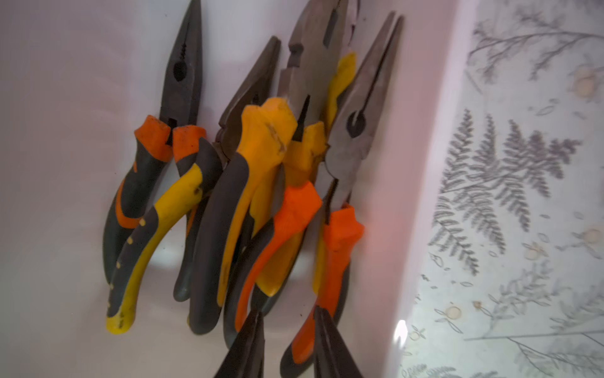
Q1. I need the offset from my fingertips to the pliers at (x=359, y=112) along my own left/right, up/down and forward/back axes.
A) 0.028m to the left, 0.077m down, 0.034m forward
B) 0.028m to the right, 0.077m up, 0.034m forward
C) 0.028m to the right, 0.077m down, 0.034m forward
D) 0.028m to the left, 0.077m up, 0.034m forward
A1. B

